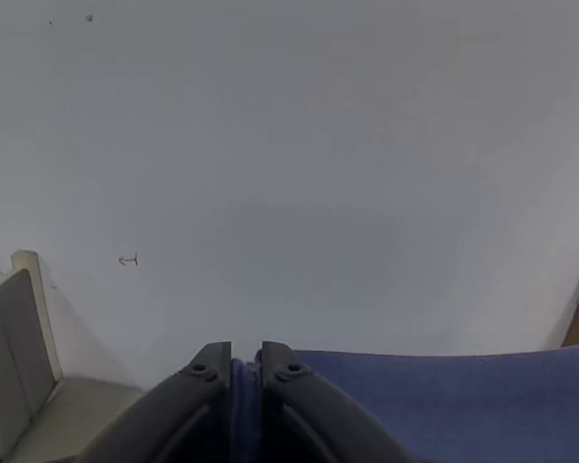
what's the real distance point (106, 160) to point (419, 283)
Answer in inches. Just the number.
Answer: 30.0
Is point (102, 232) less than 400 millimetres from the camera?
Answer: No.
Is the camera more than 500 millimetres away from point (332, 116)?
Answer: Yes.
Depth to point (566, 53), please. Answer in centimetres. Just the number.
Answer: 68.2
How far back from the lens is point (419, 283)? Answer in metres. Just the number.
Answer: 0.862
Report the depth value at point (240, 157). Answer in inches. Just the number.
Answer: 29.3
